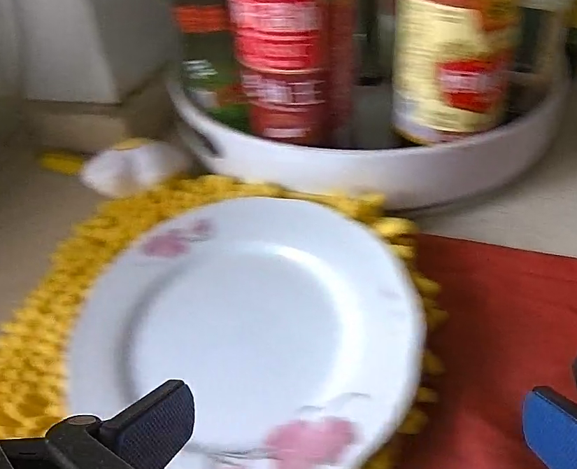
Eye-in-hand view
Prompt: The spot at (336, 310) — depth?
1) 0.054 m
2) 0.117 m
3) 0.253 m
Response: 3) 0.253 m

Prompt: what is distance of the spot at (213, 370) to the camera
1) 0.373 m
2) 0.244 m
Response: 2) 0.244 m

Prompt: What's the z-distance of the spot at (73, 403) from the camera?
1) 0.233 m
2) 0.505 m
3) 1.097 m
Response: 1) 0.233 m

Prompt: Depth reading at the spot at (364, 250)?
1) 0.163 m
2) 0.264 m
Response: 2) 0.264 m

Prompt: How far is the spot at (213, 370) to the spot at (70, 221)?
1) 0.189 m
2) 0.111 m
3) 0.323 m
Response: 1) 0.189 m

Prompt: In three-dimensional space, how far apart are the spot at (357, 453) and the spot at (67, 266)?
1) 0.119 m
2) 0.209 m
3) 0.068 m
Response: 2) 0.209 m

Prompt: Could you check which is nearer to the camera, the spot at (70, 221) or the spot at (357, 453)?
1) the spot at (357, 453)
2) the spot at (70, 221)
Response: 1) the spot at (357, 453)

